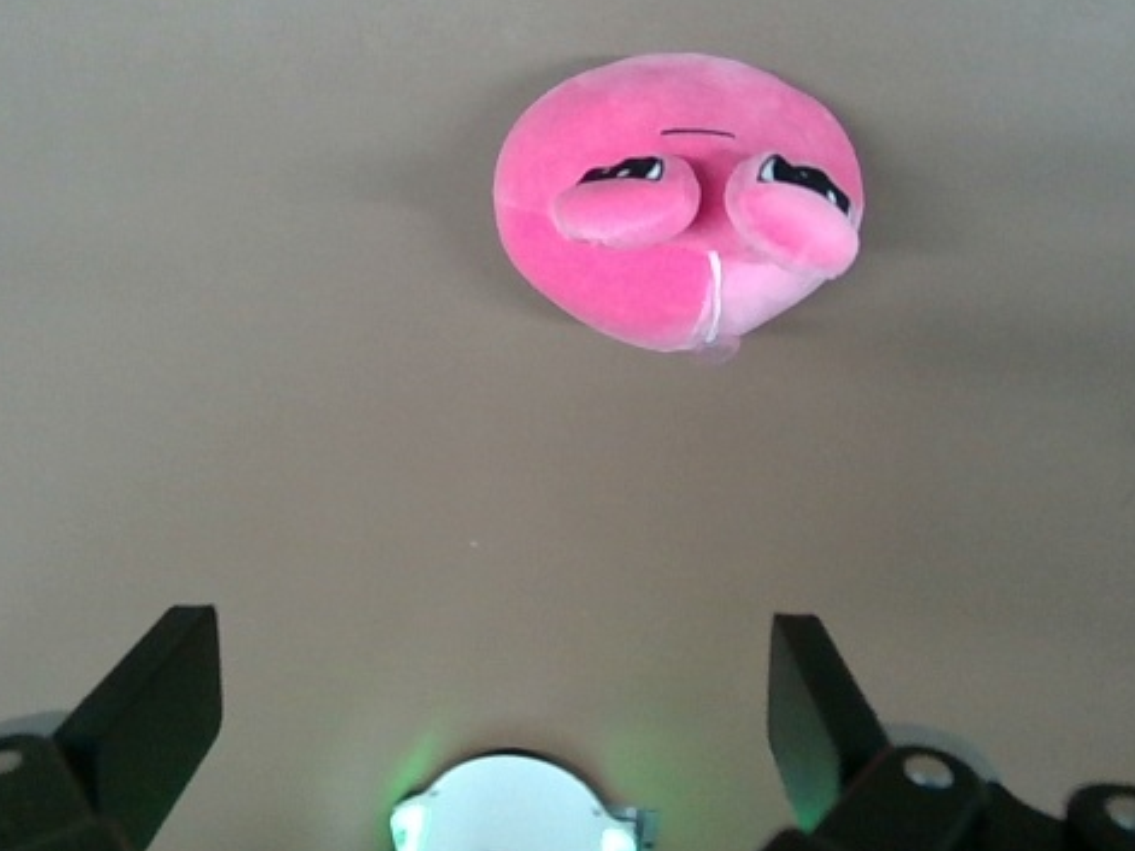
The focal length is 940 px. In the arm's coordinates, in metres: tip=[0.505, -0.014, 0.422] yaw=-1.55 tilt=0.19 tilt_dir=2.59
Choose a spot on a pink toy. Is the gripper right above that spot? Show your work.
Pink toy: at (678, 194)
Going straight down, the gripper lands at: (595, 295)
Error right in the picture ≈ 0.037 m
Error up in the picture ≈ 0.056 m
Picture right, in the arm's axes = (cos(yaw), sin(yaw)) = (cos(-1.55), sin(-1.55)) = (0.021, -1.000)
Picture up, in the arm's axes = (-sin(yaw), cos(yaw)) = (1.000, 0.021)
Move = error right × picture right + error up × picture up = 0.037 × (0.021, -1.000) + 0.056 × (1.000, 0.021) = (0.057, -0.036) m
Goal = tip + move = (0.505, -0.014) + (0.057, -0.036) = (0.562, -0.050) m
Distance to move = √(0.057² + (-0.036)²) = 0.067 m
Lined up (within 0.02 m)? 0.067 ≥ 0.02, so no
